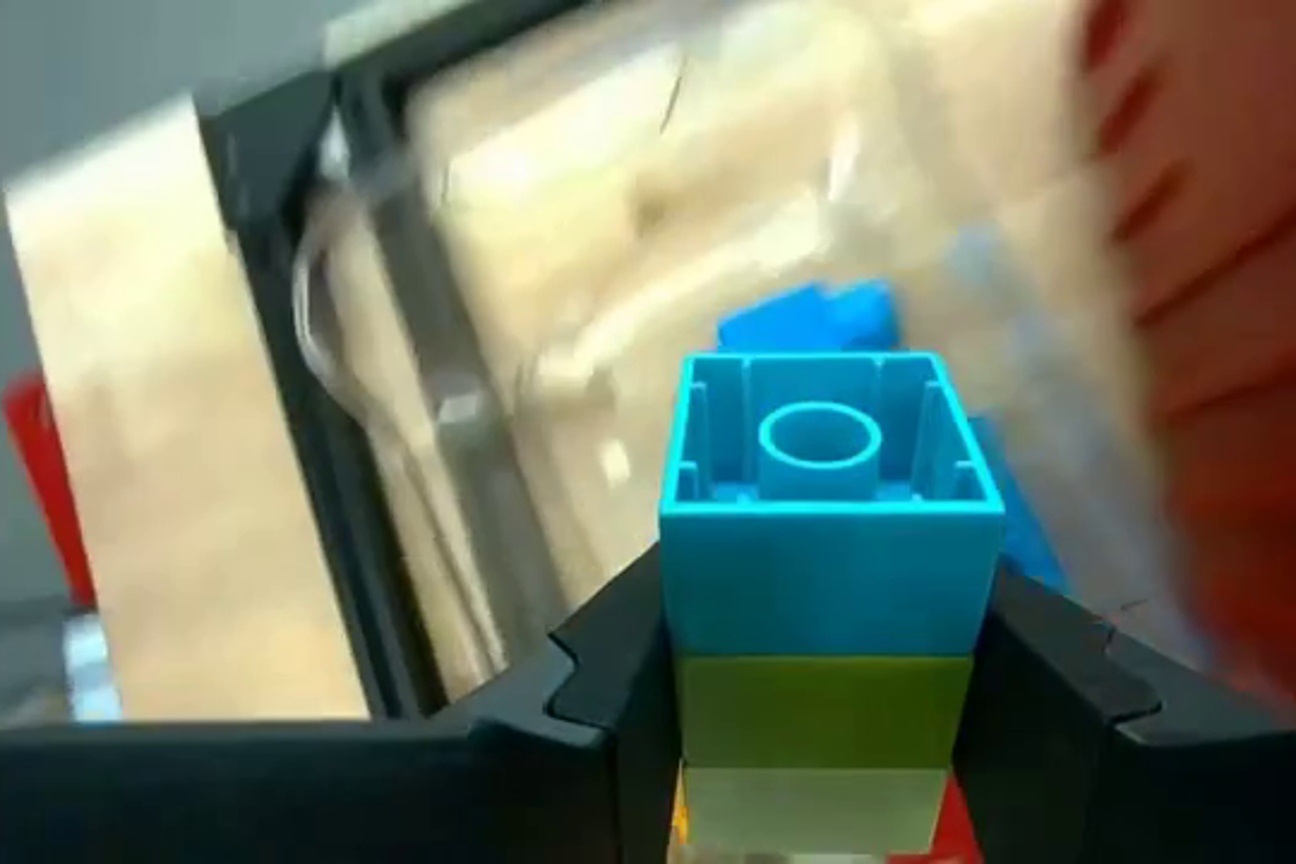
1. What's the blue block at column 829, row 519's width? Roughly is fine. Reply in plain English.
Something like 3cm.
